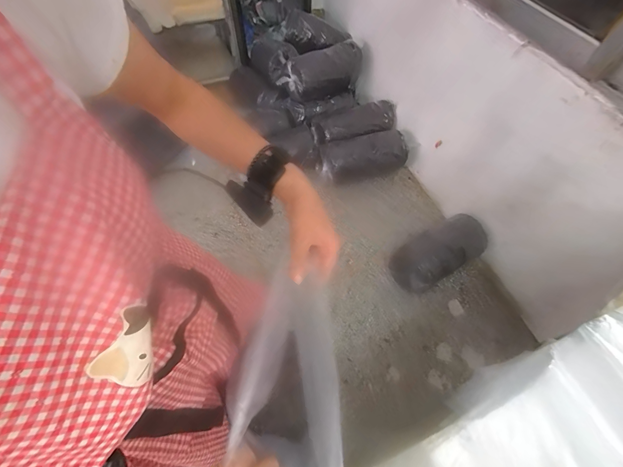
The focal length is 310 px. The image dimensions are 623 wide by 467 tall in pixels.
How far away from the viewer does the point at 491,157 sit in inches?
46.45

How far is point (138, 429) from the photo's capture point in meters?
0.33

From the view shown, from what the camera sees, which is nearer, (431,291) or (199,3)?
(431,291)

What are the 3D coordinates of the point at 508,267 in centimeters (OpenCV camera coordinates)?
(82.7, 14.2, 128.5)

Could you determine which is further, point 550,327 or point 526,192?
point 550,327

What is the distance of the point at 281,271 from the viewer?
1.42 m

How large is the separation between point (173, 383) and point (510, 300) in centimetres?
139.7

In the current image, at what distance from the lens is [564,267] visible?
1072mm

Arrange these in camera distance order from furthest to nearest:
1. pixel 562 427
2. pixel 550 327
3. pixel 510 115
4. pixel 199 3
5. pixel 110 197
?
pixel 199 3 > pixel 550 327 > pixel 510 115 > pixel 562 427 > pixel 110 197

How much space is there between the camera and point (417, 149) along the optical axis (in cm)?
159.4

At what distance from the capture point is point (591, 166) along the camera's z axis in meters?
0.87

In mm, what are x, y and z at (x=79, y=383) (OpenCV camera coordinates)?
(-155, 101, 205)

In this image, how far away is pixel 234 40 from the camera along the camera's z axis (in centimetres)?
170.0

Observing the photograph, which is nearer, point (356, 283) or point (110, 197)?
point (110, 197)

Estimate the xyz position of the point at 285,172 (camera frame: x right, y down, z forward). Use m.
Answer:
(-0.032, -0.076, 0.378)

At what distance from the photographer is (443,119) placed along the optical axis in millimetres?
1406

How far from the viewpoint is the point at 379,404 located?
111.5cm

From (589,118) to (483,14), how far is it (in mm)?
506

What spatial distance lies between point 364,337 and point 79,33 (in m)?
1.23

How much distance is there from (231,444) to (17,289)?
0.701 feet

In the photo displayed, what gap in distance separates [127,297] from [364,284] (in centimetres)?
122.7

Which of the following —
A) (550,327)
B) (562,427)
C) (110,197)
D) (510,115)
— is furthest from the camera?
(550,327)

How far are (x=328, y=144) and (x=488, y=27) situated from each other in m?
0.78
